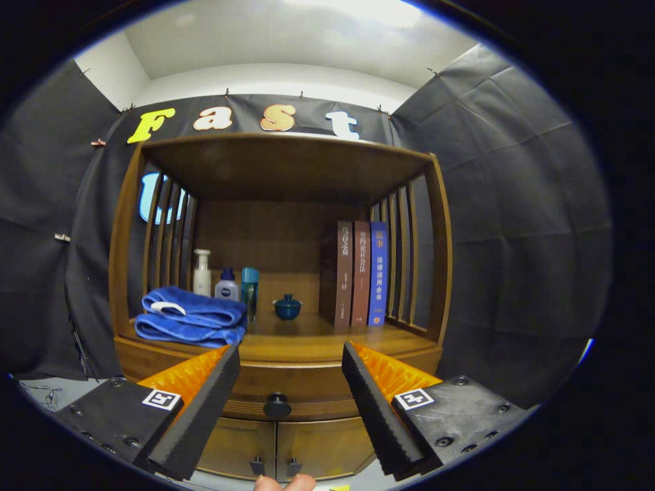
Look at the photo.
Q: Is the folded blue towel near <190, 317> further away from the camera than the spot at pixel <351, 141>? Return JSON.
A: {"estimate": false}
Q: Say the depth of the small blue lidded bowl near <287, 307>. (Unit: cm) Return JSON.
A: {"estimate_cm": 50}
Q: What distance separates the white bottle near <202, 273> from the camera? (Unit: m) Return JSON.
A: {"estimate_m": 0.46}
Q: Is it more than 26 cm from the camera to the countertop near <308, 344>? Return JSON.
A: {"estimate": true}
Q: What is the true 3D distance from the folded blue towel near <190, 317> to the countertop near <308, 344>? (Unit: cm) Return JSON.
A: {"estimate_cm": 20}
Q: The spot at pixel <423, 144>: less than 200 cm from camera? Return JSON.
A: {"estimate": true}
